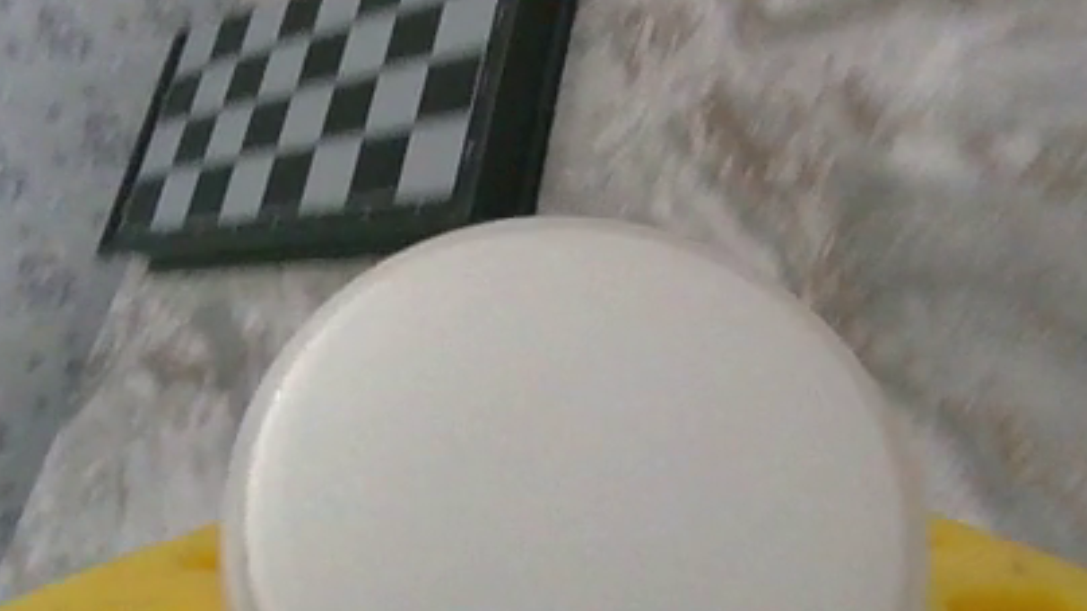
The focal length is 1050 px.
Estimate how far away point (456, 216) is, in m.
0.50
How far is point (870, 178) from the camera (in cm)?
41.4
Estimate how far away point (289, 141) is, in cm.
61.9
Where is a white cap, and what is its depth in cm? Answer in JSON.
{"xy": [571, 531], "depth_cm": 5.8}
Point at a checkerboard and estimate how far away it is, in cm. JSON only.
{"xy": [367, 111], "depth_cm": 57.9}
